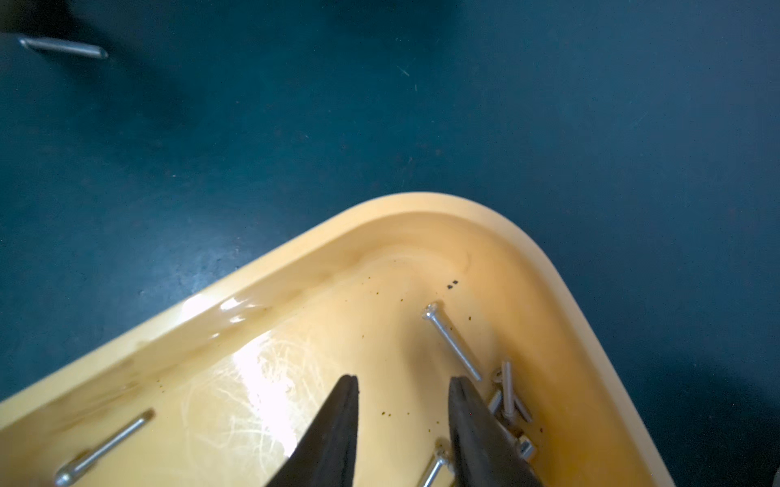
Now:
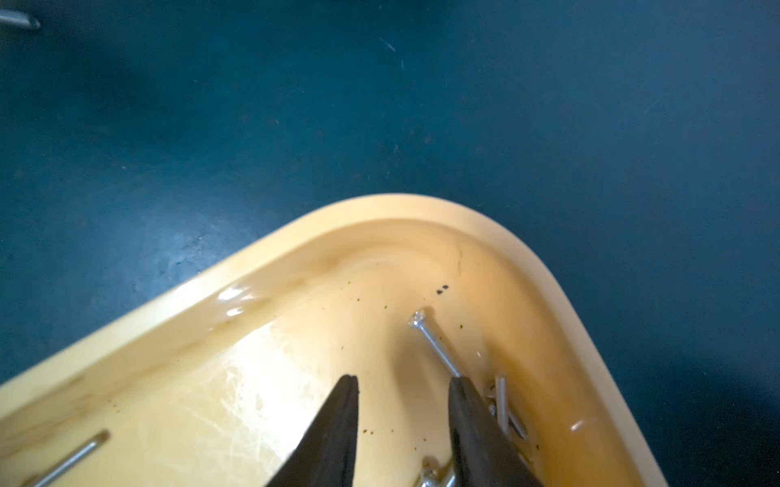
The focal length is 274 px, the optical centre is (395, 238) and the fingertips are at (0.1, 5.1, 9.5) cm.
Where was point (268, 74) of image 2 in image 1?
[299, 96]
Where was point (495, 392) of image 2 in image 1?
[502, 376]
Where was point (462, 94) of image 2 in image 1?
[469, 112]
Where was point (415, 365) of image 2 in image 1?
[427, 354]
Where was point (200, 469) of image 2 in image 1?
[234, 447]
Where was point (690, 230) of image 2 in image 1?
[678, 233]
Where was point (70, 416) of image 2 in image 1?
[121, 393]
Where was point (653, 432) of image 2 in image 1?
[652, 419]
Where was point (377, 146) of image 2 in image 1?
[393, 158]
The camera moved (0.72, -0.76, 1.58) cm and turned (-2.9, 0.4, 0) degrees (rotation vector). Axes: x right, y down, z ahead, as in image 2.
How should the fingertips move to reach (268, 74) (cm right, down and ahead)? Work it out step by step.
In image 1: (299, 96)
Lens distortion: small
Without the rotation = (299, 96) rotated by (2.9, -0.4, 0) degrees = (294, 78)
Disparity in x = 294 - 268 = 26 px
Pixels from centre = 294 - 395 = -101 px
Depth = (focal length * move right - pixels from centre * move ahead) / disparity = (274 * 0.72 - (-101) * 1.58) / 26 = (197.28 - (-159.58)) / 26 = 356.86 / 26 = 13.7 cm
Right of the camera: about -6.4 cm
Down from the camera: about -7.7 cm
Offset = (right, down, depth) - fingertips = (-6.4, -7.7, 13.7) - (0.1, 5.1, 9.5) = (-6.5, -12.8, 4.2) cm
Between the fingers? no
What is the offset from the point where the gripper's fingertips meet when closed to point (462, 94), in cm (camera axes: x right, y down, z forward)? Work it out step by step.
In image 1: (469, 112)
Lens distortion: small
Without the rotation = (469, 112) rotated by (2.9, -0.4, 0) degrees = (469, 95)
Disparity in x = 469 - 462 = 7 px, too small to triangulate
Depth: about 14.6 cm
Right of the camera: about 3.6 cm
Down from the camera: about -7.2 cm
Offset = (right, down, depth) - fingertips = (3.6, -7.2, 14.6) - (0.1, 5.1, 9.5) = (3.5, -12.3, 5.1) cm
Between the fingers? no
